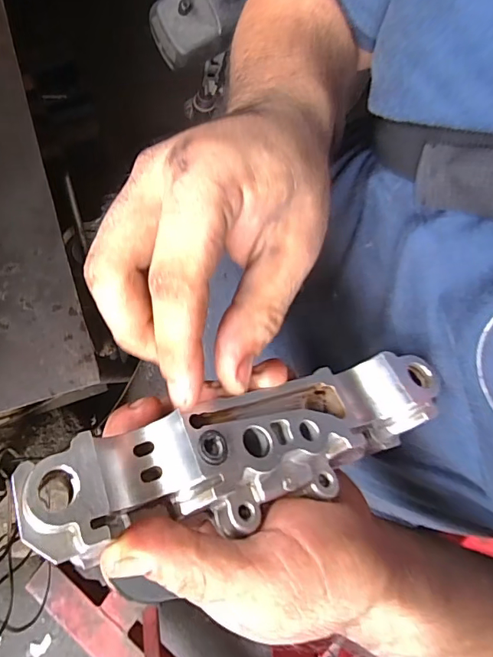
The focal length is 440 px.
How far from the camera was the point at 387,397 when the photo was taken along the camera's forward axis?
0.774 ft

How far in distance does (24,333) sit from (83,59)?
3.997ft

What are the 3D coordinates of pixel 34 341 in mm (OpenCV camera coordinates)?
(-279, 12, 523)

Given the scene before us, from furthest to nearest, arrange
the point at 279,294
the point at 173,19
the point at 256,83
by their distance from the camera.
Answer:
1. the point at 173,19
2. the point at 256,83
3. the point at 279,294

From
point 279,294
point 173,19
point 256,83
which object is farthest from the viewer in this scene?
point 173,19

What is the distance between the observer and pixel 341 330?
0.898 ft

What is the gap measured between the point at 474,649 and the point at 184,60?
0.688 meters

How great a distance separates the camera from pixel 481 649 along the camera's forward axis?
221mm

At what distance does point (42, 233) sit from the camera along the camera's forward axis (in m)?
0.536

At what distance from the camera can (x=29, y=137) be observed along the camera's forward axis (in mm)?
551

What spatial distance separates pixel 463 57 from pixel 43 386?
0.517 m

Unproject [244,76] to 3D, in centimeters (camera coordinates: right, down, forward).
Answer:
(-0.4, -14.5, 23.2)

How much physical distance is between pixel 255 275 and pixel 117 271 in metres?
0.052

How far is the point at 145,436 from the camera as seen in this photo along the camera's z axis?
0.580ft

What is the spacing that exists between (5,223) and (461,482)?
1.815ft

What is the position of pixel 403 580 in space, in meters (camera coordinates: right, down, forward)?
(0.053, 0.092, 0.207)

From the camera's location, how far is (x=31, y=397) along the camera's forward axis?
0.520 meters

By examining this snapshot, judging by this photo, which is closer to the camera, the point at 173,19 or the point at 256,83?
the point at 256,83

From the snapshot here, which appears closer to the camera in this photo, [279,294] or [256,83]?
[279,294]

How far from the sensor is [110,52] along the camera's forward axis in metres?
1.306

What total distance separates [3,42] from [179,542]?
746 millimetres

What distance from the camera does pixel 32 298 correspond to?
20.75 inches

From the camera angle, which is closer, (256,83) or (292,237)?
(292,237)
